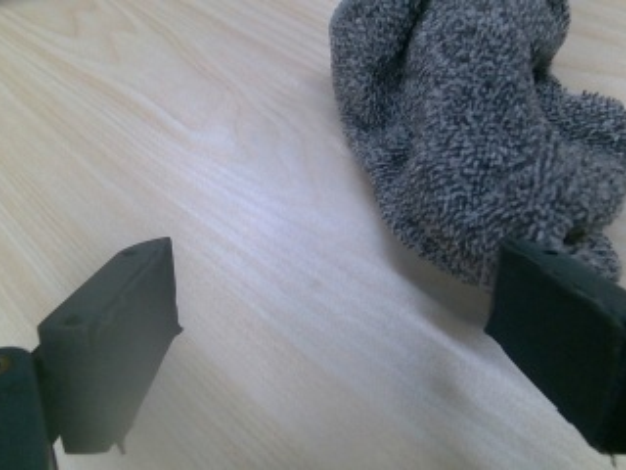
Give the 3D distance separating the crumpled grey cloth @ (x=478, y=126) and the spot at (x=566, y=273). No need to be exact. 0.05m
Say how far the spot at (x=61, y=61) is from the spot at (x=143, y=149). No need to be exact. 0.09m
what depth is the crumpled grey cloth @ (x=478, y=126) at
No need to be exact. 0.12m
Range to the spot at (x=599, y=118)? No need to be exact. 0.15m
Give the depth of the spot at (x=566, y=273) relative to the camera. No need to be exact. 0.08m
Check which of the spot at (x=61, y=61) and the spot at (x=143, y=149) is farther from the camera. The spot at (x=61, y=61)
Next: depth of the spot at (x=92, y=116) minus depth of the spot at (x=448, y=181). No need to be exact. 0.09m
